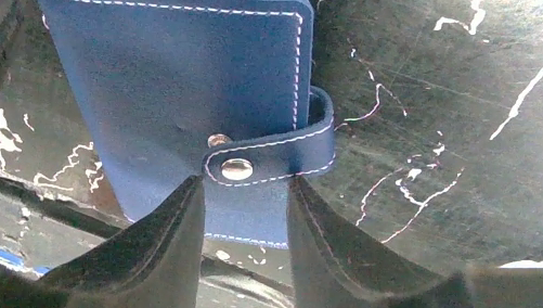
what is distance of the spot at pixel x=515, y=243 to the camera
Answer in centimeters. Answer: 18.1 cm
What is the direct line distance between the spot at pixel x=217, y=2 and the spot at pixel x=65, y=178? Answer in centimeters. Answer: 13.6 cm
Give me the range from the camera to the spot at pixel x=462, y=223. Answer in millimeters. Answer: 178 mm
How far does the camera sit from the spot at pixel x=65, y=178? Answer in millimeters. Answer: 207 mm
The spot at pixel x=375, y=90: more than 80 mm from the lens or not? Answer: yes
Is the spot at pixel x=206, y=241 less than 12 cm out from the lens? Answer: no
